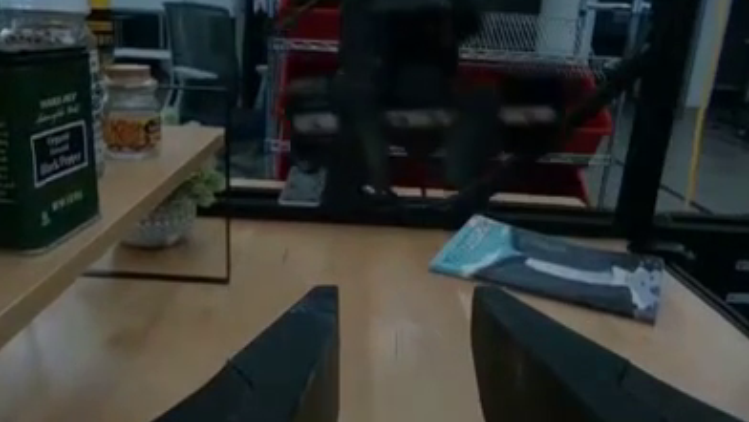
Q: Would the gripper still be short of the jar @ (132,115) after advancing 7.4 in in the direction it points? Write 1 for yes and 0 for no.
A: 1
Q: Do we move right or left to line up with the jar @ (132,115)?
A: The jar @ (132,115)? left.
